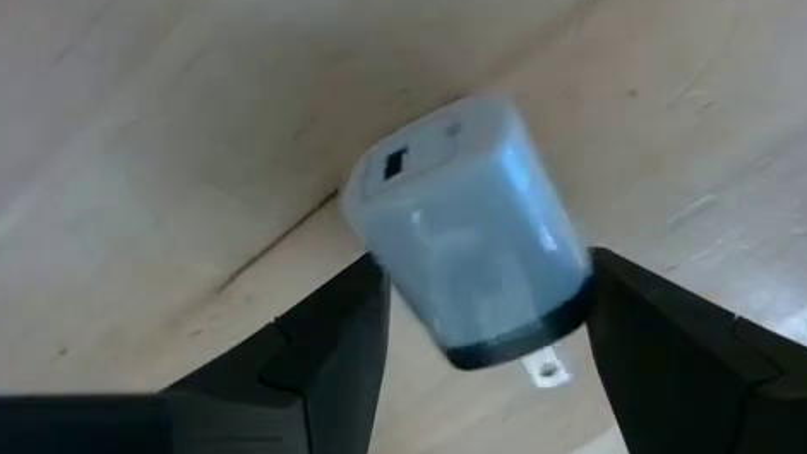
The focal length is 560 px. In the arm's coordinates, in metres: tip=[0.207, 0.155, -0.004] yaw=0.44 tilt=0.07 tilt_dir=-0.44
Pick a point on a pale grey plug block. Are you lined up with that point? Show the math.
Pale grey plug block: at (473, 250)
Spot straight below the gripper: (497, 278)
Error right in the image ≈ -0.006 m
Error up in the image ≈ 0.015 m
Image right, in the arm's axes = (cos(yaw), sin(yaw)) = (cos(0.44), sin(0.44)) = (0.905, 0.426)
Image up, in the arm's axes = (-sin(yaw), cos(yaw)) = (-0.426, 0.905)
Move = error right × image right + error up × image up = -0.006 × (0.905, 0.426) + 0.015 × (-0.426, 0.905) = (-0.012, 0.011) m
New position = tip + move = (0.207, 0.155) + (-0.012, 0.011) = (0.195, 0.166) m
Distance to move = √((-0.012)² + 0.011²) = 0.016 m
Lined up (within 0.02 m)? 0.016 < 0.02, so yes
